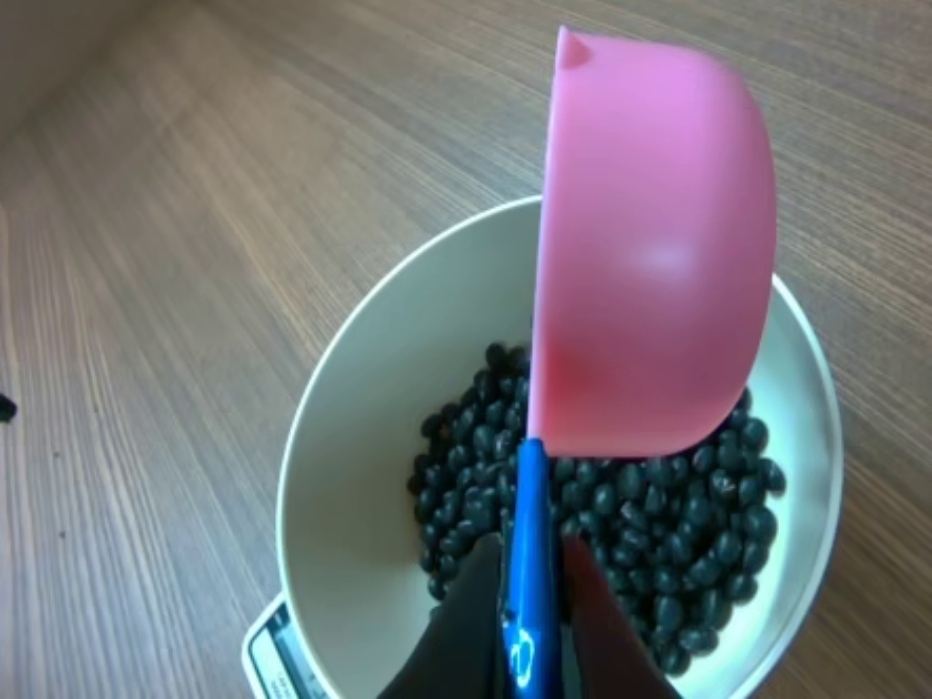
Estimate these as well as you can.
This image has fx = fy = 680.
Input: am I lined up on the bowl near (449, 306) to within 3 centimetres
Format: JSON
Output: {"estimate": false}
